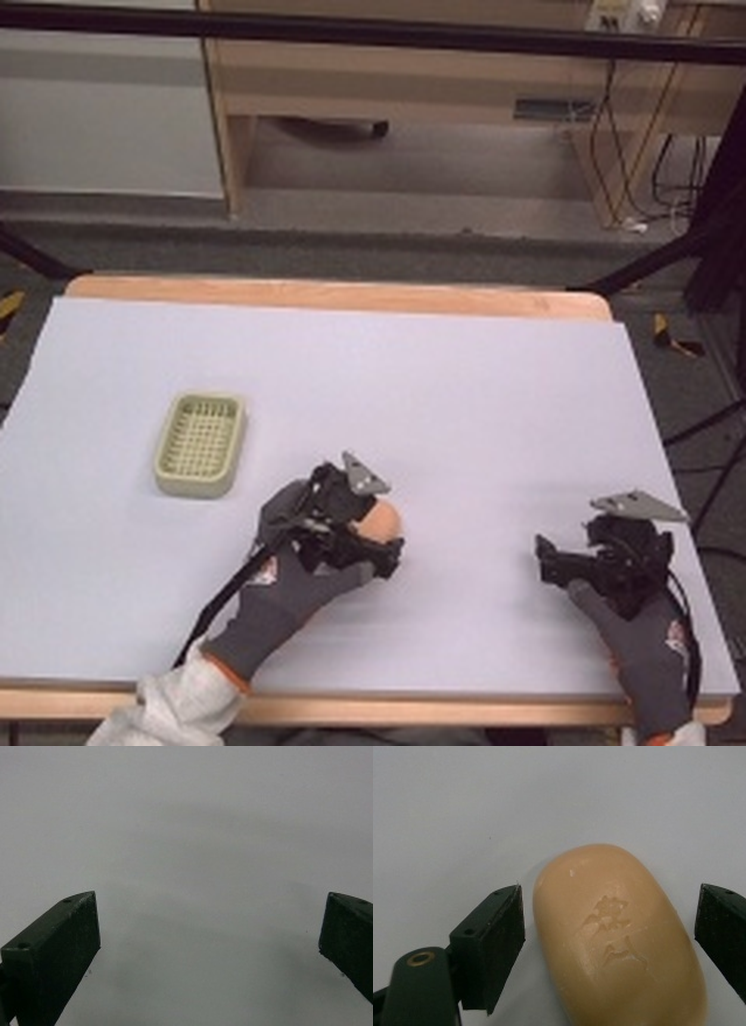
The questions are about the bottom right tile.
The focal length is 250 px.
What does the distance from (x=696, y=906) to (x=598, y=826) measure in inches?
2.67

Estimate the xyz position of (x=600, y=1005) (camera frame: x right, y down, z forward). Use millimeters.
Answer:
(15, 42, 89)

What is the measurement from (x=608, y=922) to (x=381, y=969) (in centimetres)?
10.6

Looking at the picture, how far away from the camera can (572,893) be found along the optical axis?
0.11 m

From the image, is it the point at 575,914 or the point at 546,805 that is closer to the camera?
the point at 575,914

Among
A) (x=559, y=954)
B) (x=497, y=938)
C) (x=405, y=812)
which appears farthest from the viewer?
(x=405, y=812)

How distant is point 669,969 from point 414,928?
0.386 ft

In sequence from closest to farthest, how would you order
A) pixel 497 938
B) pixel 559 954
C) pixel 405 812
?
pixel 497 938 < pixel 559 954 < pixel 405 812

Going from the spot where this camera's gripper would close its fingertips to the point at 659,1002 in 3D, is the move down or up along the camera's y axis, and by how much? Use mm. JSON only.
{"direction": "down", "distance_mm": 34}

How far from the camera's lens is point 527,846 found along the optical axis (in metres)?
0.14

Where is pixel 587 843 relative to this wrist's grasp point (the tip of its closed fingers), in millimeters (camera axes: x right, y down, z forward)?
(-5, -31, 28)

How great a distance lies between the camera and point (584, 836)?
5.59 inches

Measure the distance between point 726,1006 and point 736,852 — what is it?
0.264ft

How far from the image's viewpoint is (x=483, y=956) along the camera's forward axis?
0.07 m

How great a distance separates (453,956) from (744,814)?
167 millimetres

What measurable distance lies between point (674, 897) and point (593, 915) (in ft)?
0.17

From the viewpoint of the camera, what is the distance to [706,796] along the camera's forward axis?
14.7 centimetres

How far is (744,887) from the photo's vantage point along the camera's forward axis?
0.405ft

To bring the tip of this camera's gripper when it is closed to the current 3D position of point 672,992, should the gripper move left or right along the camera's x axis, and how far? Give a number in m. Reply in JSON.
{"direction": "right", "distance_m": 0.020}

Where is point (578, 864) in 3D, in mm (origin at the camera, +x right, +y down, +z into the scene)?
(9, -10, 112)

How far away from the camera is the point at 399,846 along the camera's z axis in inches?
5.82

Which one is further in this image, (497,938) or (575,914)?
(575,914)

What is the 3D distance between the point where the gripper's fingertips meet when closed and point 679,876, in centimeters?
4.8

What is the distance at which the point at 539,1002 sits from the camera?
0.366ft

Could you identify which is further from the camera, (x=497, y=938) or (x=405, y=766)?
(x=405, y=766)

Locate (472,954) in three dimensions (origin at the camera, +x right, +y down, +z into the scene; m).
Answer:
(-0.022, 0.017, 0.067)

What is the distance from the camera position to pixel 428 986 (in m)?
0.06
